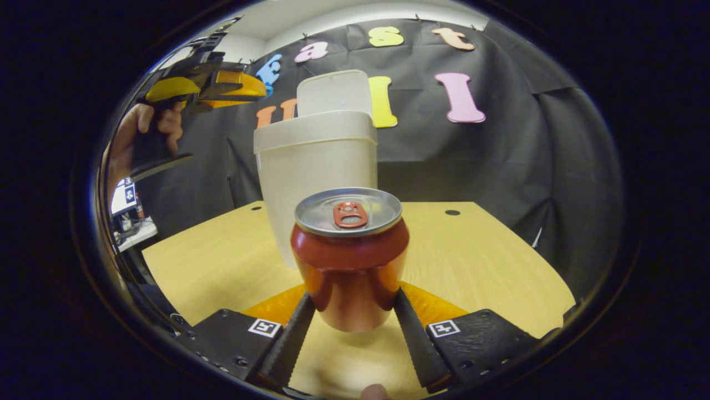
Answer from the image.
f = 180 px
1. Which of the two, pixel [304, 235] or the table at [488, 261], is further from the camera?
The table at [488, 261]
2. Which of these is closer to the viewer: pixel [424, 126] or the can at [349, 261]?
The can at [349, 261]
3. Estimate the distance from the camera to pixel [369, 316]. A rough figure will do.
Approx. 100 mm
4. distance the can at [349, 261] and the table at [488, 261]
A rough figure will do.
Approx. 344 mm
5. Could you estimate how far pixel [244, 305] is from the camera? A rough figure will do.
Approx. 200 mm
6. what's the gap in depth from pixel [349, 82] to pixel [401, 195]
A rough figure will do.
Approx. 388 mm
7. camera to pixel [312, 258] distance pls
A rough figure will do.
Approx. 78 mm
8. Distance between pixel [369, 316] and pixel [312, 258] please
A rough figure will do.
Approx. 69 mm
